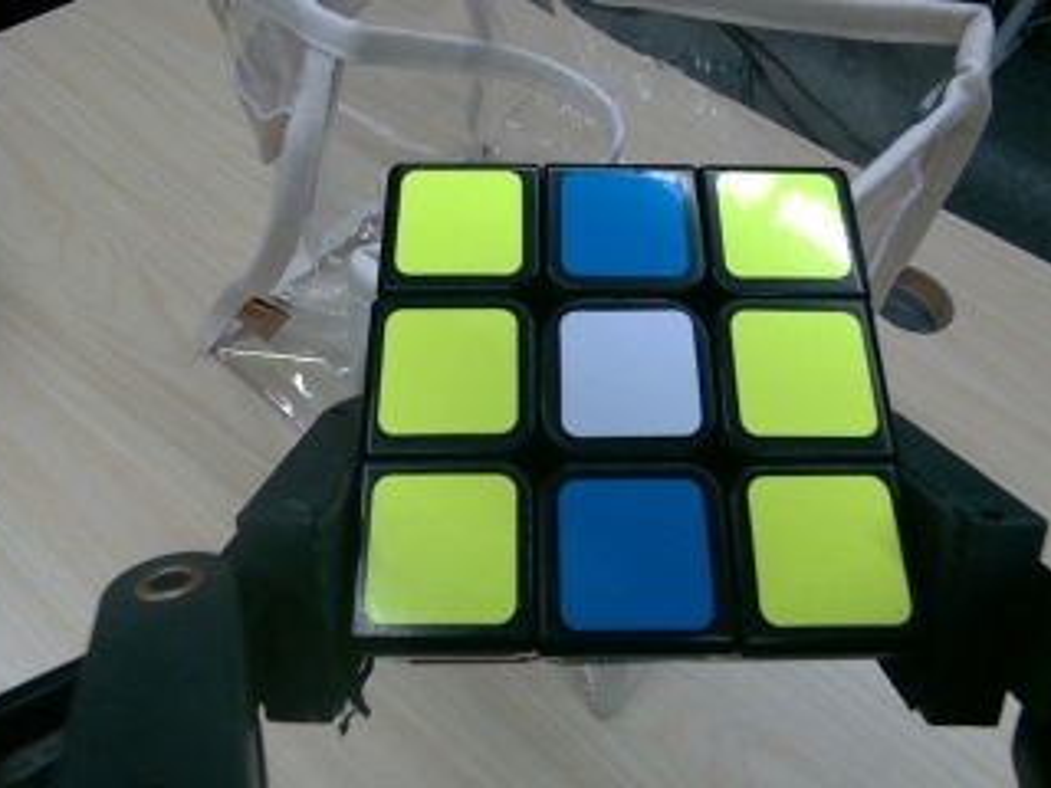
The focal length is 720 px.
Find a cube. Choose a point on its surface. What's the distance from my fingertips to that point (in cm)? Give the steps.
Where the fingertips would meet: pixel (600, 435), depth ≈ 11.2 cm
Cube: pixel (628, 398), depth ≈ 8.1 cm
Forward = object depth − fingertip depth = 8.1 − 11.2 = -3.1 cm
Right of the fingertips ≈ 0.1 cm
Down from the fingertips ≈ -0.6 cm
Total distance = √(forward² + right² + down²) = √((-3.1)² + 0.1² + (-0.6)²) = 3.2 cm
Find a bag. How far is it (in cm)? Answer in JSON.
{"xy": [316, 126], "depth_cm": 19.7}
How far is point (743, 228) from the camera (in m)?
0.090
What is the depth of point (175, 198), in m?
0.390
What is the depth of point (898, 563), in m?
0.074
